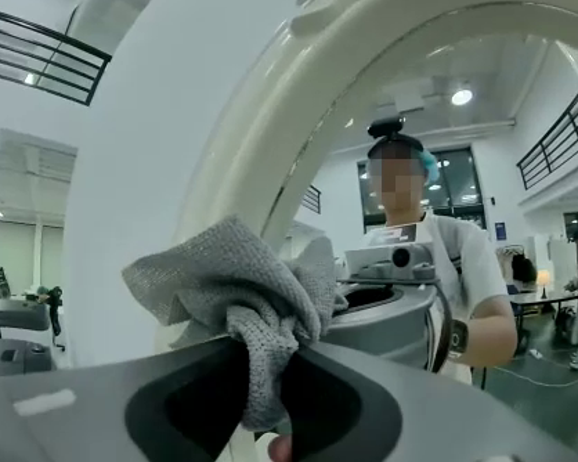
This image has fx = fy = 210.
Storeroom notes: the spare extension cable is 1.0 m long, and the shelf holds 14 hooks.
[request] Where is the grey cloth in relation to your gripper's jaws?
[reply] The grey cloth is held between the gripper's jaws.
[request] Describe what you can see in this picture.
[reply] A gripper holds a crumpled grey cloth in front of a cream-framed mirror, with a person in a white top visible in it and a bright indoor room around.
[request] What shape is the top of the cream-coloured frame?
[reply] Curved, like an arch
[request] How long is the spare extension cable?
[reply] The spare extension cable is 1.0 m long.
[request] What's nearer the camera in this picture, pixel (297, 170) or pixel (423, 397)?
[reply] pixel (423, 397)
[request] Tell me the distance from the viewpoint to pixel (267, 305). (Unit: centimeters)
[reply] 9.3
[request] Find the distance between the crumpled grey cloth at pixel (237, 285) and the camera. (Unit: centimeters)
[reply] 9.6
